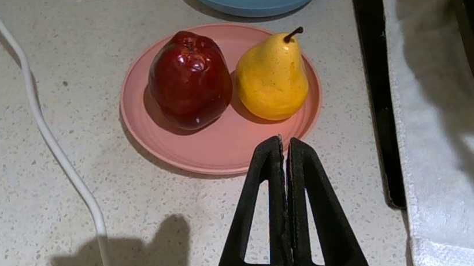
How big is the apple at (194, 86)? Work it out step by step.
Real size ~ 8.0 cm
Edges: (167, 42), (215, 119)
Size in the image = sqrt((215 - 167)**2 + (119 - 42)**2) = 91 px
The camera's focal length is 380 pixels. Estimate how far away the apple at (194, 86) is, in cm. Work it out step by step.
Distance = focal length * real size / size in the image = 380 * 8.0 / 91 = 33.4 cm
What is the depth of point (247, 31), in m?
0.437
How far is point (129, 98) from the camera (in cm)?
37.3
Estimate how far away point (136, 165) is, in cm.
35.7
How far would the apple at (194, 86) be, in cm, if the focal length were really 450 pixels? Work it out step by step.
Distance = focal length * real size / size in the image = 450 * 8.0 / 91 = 39.6 cm
